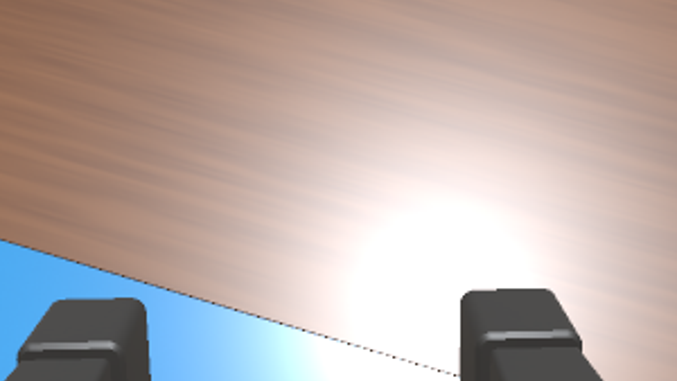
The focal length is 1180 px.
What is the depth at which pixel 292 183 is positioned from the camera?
0.327m

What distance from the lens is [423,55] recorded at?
34.6 cm

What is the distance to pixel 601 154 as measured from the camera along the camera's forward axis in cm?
32.7

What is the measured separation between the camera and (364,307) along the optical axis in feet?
1.010

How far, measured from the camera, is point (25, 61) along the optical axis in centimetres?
35.1

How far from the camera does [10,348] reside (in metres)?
0.309

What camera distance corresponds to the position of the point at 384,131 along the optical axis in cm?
33.4
